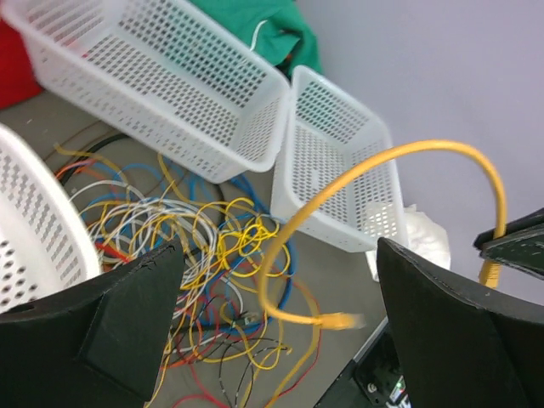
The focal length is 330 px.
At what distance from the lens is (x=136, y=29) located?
21.84 inches

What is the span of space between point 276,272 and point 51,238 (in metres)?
0.307

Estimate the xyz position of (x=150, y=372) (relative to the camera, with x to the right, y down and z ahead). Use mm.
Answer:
(-43, 57, 112)

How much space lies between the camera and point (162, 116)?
38.4 cm

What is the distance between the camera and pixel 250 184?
22.15 inches

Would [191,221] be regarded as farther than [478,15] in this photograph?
No

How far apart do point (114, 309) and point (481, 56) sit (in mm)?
752

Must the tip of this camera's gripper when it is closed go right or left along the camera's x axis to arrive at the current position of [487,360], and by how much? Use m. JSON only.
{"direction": "right", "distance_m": 0.043}

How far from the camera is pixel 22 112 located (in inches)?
16.16

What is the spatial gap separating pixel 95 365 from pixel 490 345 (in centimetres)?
8.9

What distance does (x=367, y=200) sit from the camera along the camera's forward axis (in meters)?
0.685

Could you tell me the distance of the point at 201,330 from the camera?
409mm

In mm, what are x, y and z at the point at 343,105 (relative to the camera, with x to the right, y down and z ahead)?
(146, -214, 718)

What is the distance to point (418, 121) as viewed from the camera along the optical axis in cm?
72.8

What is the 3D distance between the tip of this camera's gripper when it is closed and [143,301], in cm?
6.3

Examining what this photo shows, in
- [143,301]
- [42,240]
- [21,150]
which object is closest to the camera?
[143,301]

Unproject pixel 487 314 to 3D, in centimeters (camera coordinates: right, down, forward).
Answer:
(4.4, 2.3, 6.9)

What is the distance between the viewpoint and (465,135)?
2.224 feet

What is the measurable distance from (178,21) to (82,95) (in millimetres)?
234

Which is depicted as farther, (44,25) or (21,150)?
(44,25)

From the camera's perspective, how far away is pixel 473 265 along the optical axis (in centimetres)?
74.5

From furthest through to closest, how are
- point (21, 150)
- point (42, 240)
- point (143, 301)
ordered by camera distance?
point (42, 240) > point (21, 150) > point (143, 301)

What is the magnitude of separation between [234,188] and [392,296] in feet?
1.449

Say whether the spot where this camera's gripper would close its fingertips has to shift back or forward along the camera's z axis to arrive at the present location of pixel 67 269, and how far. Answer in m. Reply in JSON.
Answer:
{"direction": "forward", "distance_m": 0.171}

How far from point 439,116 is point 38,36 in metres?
0.692

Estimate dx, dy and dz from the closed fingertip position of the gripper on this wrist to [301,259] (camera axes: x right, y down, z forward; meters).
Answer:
(0.041, 0.074, 0.412)
